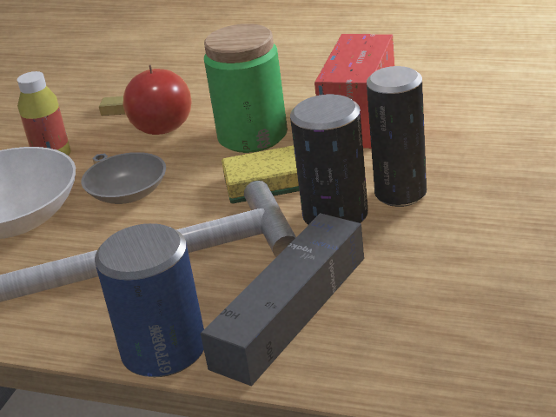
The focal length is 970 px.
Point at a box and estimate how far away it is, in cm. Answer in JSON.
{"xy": [282, 299], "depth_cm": 81.1}
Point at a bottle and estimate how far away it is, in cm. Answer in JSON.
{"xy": [41, 114], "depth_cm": 111.0}
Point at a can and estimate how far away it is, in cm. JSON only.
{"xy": [329, 157], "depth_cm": 90.5}
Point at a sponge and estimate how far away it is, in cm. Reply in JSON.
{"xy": [261, 169], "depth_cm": 102.4}
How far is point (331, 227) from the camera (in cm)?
89.1
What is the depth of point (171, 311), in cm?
77.5
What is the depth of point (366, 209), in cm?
96.2
